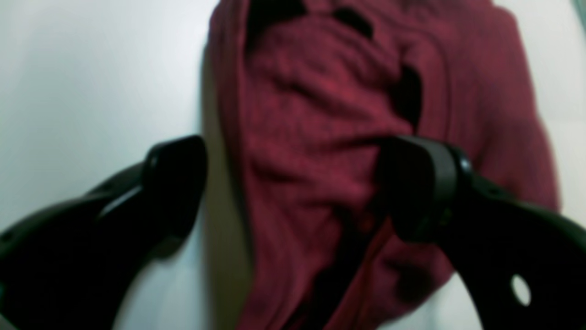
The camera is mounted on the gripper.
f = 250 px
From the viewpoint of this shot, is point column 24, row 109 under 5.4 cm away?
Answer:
No.
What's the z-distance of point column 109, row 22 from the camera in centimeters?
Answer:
9.6 cm.
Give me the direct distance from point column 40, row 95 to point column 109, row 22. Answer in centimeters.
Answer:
3.7 cm.
